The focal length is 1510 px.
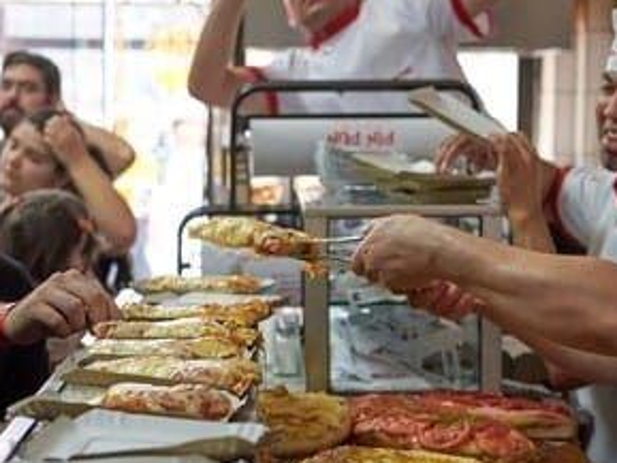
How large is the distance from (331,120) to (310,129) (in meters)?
0.06

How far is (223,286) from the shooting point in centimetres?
325

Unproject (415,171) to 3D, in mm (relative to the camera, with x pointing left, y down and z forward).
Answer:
(-240, -134, 3389)

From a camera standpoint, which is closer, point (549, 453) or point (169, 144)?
point (549, 453)

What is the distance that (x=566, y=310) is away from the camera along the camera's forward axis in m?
2.37

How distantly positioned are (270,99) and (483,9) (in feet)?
2.34

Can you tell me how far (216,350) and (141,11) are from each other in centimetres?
559

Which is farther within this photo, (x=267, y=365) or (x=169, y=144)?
(x=169, y=144)

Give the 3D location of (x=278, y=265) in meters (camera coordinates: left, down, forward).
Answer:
(0.08, 0.09, 3.93)

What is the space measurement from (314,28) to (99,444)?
306cm

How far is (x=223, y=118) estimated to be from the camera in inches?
236

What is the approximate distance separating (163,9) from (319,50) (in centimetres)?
338

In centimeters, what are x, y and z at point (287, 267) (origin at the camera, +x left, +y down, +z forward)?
(5, 9, 392)

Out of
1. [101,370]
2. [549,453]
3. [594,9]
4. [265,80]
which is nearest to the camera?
[101,370]

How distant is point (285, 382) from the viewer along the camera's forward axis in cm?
364

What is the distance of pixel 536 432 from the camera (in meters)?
3.03

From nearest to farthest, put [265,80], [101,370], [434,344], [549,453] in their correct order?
[101,370] → [549,453] → [434,344] → [265,80]

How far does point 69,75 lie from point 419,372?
4.75m

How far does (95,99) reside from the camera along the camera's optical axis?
320 inches

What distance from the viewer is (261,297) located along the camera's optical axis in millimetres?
3179

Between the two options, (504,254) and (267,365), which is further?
(267,365)

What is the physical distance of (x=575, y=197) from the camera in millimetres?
4169

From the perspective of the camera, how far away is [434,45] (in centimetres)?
460
